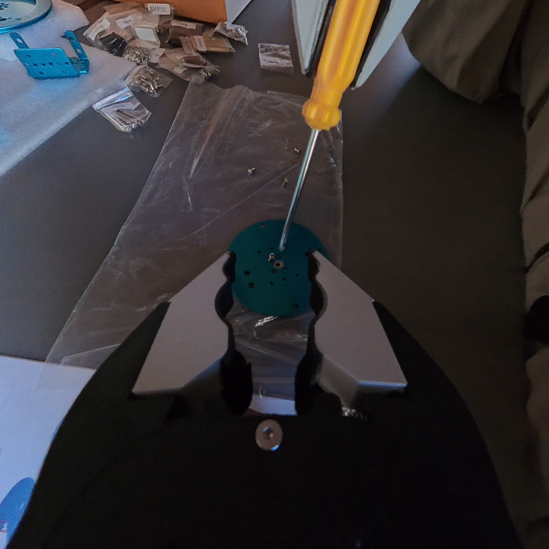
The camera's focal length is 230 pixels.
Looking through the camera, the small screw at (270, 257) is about 17 centimeters away.
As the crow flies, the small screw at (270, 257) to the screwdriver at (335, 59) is 11 centimeters.
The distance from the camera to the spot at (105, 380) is 6 centimeters.
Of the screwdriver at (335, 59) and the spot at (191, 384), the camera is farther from the screwdriver at (335, 59).
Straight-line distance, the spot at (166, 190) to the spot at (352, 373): 20 centimeters.
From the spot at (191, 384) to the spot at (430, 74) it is 43 centimeters.
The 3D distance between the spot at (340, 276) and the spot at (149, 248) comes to 15 centimeters.
